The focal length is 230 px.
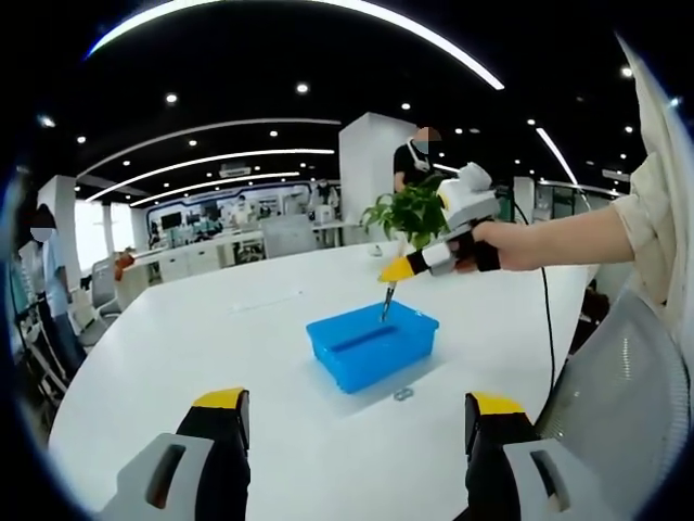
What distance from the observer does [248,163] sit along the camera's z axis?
4.263 m

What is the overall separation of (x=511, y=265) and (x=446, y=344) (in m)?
0.174

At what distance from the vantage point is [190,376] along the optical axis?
0.273m

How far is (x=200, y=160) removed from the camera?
3.337 meters

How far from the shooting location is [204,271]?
2153mm

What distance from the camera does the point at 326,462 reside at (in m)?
0.170

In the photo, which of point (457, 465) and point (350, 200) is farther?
point (350, 200)

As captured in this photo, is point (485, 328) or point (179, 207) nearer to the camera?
point (485, 328)

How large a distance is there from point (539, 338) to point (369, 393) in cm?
33.2

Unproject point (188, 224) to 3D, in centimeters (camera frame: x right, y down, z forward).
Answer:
(-394.4, -133.7, 404.0)

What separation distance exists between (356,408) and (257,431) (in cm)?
12.1

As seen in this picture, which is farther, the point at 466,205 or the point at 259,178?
the point at 259,178

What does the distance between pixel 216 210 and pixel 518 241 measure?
18.209 ft

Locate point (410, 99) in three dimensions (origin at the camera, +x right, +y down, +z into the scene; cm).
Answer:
(72.4, -264.8, 247.5)

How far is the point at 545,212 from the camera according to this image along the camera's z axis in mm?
4029

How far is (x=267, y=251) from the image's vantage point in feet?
5.297

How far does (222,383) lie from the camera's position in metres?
0.270
